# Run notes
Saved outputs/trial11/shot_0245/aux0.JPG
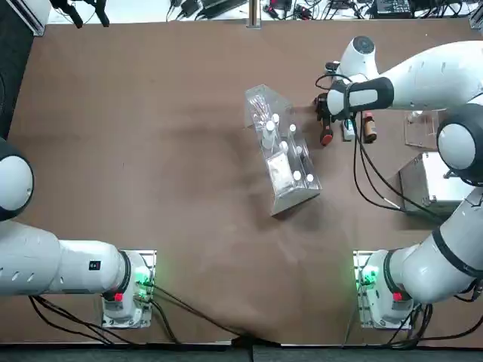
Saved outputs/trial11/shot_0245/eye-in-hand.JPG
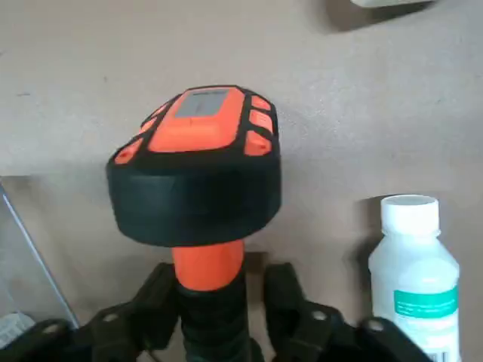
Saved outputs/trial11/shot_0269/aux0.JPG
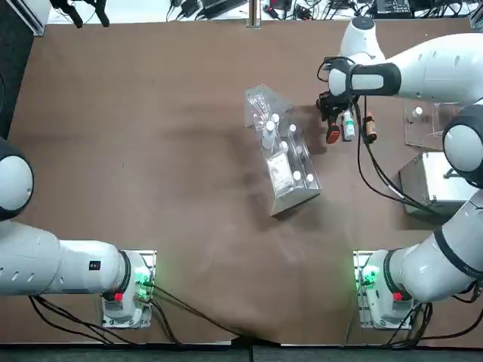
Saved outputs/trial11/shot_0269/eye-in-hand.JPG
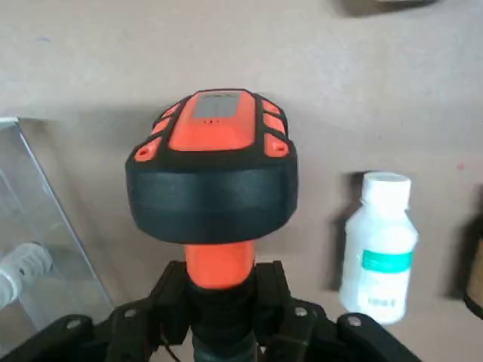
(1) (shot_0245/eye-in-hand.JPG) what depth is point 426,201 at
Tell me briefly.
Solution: Around 15.9 centimeters.
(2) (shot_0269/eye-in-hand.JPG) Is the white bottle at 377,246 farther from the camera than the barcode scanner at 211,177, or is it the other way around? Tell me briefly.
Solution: That's the white bottle.
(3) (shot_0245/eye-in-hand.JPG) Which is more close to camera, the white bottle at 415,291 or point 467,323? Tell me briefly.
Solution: That would be the white bottle at 415,291.
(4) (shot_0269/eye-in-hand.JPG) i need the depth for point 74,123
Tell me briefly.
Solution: Approximately 20.8 centimeters.
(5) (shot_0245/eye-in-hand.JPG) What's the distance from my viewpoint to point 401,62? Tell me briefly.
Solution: Point 401,62 sits about 17.4 centimeters away.
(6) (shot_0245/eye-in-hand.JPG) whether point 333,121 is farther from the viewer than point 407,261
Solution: Yep
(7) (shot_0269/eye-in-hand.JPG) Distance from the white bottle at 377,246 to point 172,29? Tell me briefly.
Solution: roughly 19.4 centimeters
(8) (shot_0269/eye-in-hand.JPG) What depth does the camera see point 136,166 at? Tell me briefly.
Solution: Close to 8.6 centimeters.
